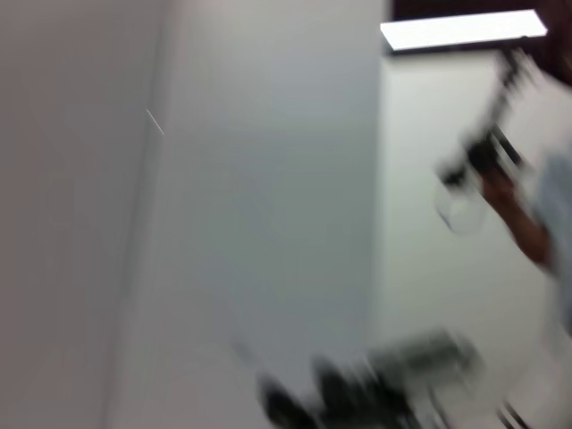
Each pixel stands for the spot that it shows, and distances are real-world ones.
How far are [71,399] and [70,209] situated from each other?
27.9 cm

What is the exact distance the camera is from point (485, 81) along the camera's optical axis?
1666mm

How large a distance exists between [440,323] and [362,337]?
0.851 m

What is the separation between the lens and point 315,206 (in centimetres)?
88.5

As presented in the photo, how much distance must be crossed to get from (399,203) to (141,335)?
1018 mm

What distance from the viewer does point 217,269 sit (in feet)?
2.937

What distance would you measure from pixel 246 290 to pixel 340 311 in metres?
0.157

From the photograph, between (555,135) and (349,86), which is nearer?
(349,86)

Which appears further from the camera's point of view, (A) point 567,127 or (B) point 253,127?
(A) point 567,127

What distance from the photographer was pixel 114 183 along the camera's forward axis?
87.7 cm

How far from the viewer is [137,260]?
911 millimetres

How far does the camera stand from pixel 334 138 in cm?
88.9

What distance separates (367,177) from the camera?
2.905 ft

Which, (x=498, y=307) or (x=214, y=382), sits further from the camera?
(x=498, y=307)

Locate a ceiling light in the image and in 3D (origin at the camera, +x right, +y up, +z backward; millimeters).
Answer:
(460, 29), at (558, 578, -1698)

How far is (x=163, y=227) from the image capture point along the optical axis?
0.907 meters

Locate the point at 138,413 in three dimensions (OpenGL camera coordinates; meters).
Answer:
(-0.235, -0.326, -0.910)

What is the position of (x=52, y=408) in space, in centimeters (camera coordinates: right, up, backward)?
(-31.3, -26.4, -75.6)
